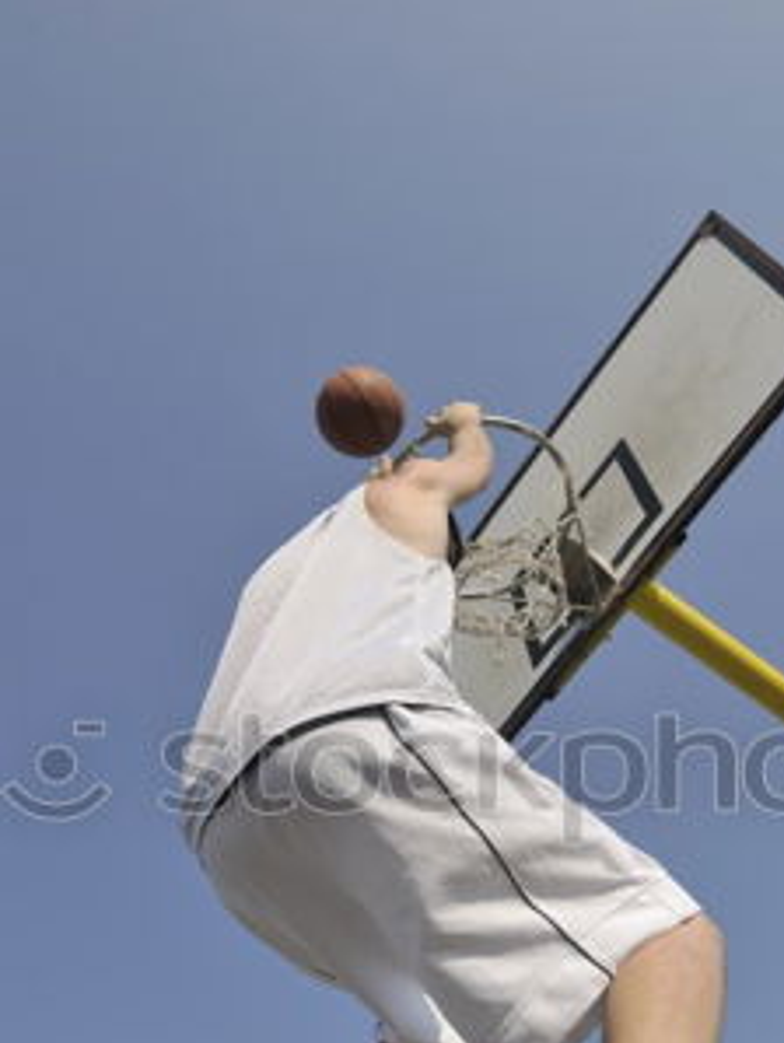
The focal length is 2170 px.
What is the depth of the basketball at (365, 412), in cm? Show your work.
Endpoints: (359, 366), (359, 459)
Real span ≈ 23.4 cm
Span in pixels = 459 − 366 = 93 px
Depth = focal length × real span ÷ span in pixels = 2170 × 23.4 ÷ 93 = 546.0 cm
